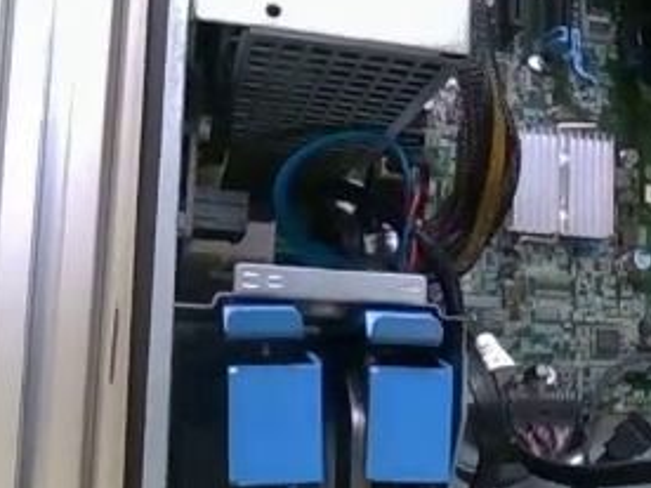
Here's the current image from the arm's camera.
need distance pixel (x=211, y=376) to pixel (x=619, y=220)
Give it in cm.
~22 centimeters
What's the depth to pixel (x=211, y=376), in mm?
~216 millimeters
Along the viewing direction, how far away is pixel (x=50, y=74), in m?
~0.37 meters
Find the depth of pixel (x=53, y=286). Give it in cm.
~35 centimeters
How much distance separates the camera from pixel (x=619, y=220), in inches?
~15 inches
